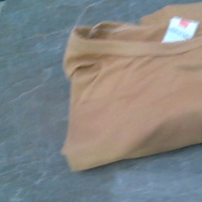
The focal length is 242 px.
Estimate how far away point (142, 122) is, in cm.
20.4
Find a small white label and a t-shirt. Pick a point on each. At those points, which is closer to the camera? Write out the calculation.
Small white label: pixel (180, 29), depth ≈ 22.5 cm
T-shirt: pixel (183, 91), depth ≈ 20.2 cm
Depths: 20.2 < 22.5
Closer to the camera: t-shirt
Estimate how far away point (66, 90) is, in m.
0.285
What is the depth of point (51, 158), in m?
0.253
